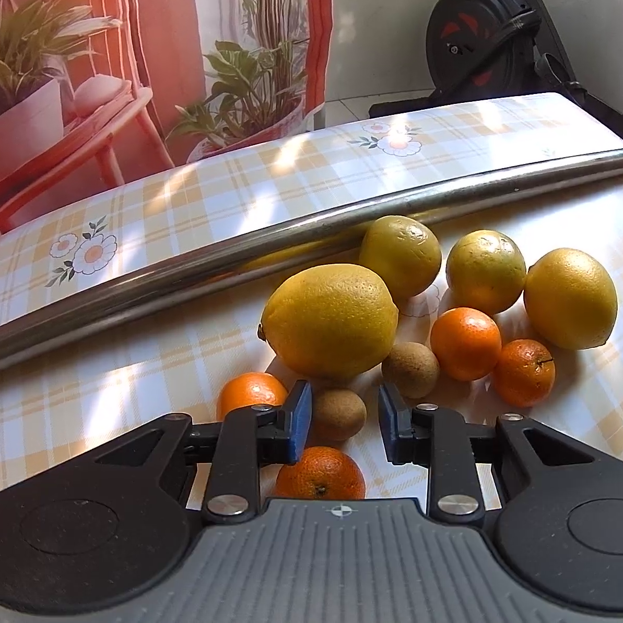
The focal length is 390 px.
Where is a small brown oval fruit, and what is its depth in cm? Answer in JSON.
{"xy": [412, 367], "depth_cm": 18.2}
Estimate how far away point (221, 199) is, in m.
0.283
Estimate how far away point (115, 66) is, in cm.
41.5
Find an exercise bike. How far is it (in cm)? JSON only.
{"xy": [493, 42], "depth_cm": 86.2}
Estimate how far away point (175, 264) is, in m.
0.207
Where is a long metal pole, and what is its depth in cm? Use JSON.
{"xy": [177, 280], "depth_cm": 20.7}
